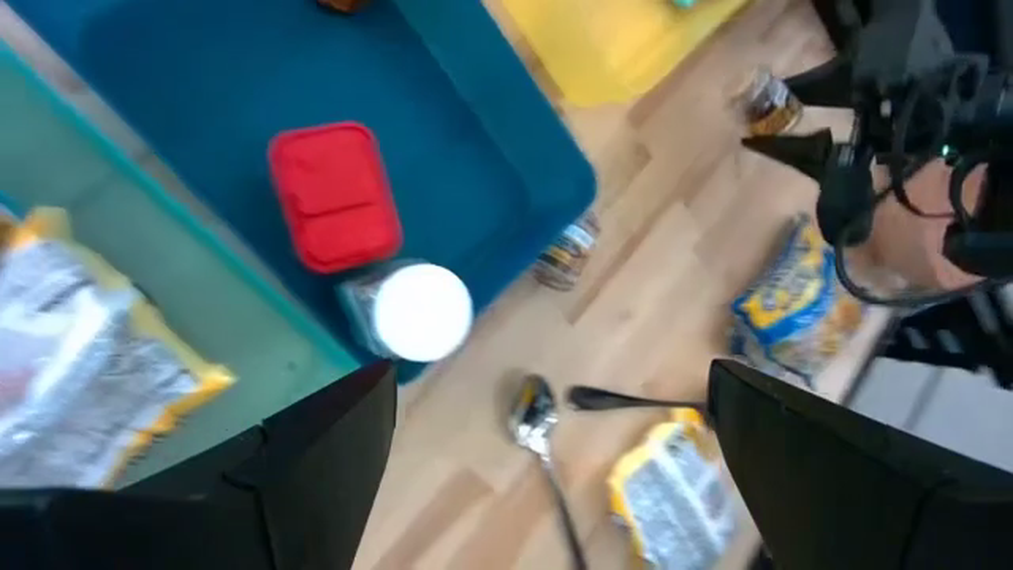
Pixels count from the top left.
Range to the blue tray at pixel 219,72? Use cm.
About 28.8 centimeters.
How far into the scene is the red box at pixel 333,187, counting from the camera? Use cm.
About 23.7 centimeters.
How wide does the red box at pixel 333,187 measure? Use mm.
About 48 millimeters.
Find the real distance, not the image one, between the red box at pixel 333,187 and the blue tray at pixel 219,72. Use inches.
About 4.9 inches.
